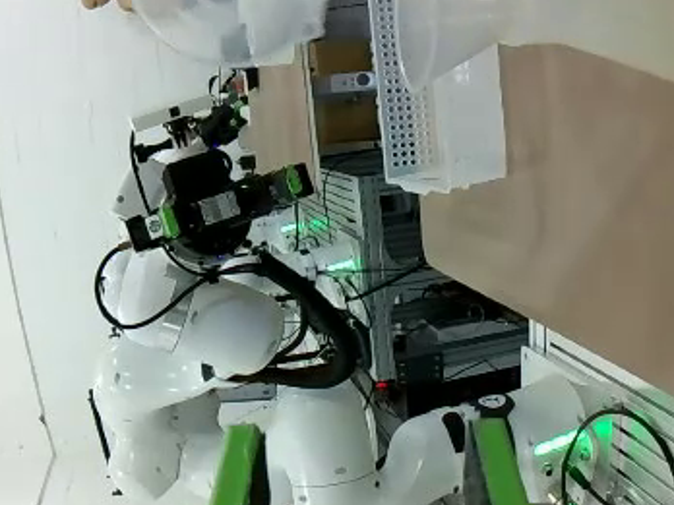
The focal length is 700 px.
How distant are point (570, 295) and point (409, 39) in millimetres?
353

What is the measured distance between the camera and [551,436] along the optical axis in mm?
846

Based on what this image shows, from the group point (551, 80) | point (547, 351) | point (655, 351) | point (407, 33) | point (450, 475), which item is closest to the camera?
point (407, 33)

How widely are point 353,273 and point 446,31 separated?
1.601 metres

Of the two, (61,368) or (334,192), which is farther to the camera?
(61,368)

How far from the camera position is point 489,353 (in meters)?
2.132

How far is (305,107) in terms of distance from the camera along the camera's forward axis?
1.757 metres

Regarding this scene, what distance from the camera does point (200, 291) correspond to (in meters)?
0.732

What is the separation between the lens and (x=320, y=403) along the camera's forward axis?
31.73 inches

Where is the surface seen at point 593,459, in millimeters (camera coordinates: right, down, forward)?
(333, 266, 840)

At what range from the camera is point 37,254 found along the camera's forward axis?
4.188 meters

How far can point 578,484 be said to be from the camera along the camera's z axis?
0.841 meters

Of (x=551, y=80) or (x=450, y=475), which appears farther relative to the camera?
(x=450, y=475)

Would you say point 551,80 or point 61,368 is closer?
point 551,80

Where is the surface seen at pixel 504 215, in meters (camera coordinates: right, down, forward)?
(0.185, -0.041, 0.762)

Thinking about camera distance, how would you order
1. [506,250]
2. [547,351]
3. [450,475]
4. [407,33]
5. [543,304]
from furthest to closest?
1. [547,351]
2. [450,475]
3. [506,250]
4. [543,304]
5. [407,33]

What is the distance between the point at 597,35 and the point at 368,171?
5.302 feet

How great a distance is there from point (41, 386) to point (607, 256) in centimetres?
443.6

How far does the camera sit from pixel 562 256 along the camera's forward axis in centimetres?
65.3

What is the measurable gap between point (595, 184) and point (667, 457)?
35.3 cm

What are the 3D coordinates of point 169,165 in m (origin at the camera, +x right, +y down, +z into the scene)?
(-0.144, -0.076, 0.592)

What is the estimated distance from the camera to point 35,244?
4172 mm

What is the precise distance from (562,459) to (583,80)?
1.651ft
